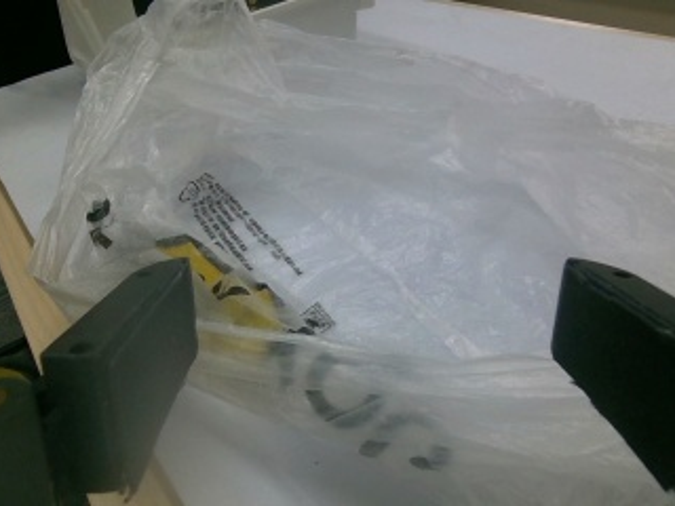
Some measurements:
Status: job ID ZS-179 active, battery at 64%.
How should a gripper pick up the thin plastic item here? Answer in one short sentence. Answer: Pinch a bunched fold of the plastic gently and lift slowly so it doesn't tear.
Find the depth of the bag at (435,222). Answer: The bag at (435,222) sits about 25.8 centimeters away.
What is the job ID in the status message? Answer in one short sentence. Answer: The job ID is ZS-179.
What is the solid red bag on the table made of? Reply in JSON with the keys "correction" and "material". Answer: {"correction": "The bag is not solid red; it is translucent and whitish with some yellow and black print.", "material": "thin plastic"}
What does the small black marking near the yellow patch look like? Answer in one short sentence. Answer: It looks like several slanted lines of small printed text.
